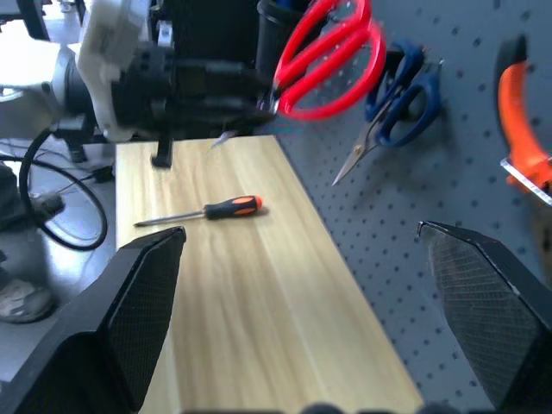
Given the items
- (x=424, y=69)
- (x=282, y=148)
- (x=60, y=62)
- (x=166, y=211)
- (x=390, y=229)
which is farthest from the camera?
(x=282, y=148)

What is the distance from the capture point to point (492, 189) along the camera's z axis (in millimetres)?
243

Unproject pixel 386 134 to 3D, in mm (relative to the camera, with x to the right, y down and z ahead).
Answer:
(107, -68, 315)

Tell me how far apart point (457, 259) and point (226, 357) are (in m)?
0.318

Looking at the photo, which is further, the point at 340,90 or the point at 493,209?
the point at 340,90

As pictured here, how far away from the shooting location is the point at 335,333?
0.386 m

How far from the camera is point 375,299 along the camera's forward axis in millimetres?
404

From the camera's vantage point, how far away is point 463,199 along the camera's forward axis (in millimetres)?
267

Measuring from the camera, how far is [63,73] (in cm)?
22.6

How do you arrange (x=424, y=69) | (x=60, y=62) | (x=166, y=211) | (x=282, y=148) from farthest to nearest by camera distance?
1. (x=282, y=148)
2. (x=166, y=211)
3. (x=424, y=69)
4. (x=60, y=62)

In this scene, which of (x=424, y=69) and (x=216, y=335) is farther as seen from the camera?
(x=216, y=335)

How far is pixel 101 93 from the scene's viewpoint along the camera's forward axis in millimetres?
204

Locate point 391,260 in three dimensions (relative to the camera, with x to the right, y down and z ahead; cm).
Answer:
(12.9, 5.8, 36.8)

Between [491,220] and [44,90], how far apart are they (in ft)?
1.068

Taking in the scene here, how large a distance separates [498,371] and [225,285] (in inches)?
14.27

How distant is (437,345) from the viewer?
12.62 inches

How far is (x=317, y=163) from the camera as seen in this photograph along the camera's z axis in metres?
0.499

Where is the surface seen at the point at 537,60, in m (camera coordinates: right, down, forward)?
(0.160, -0.088, 0.202)

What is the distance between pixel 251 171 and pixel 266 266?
0.196 metres

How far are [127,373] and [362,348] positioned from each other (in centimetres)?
35.9

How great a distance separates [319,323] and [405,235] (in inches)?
5.61

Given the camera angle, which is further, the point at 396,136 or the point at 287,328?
the point at 287,328

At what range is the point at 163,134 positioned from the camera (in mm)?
250
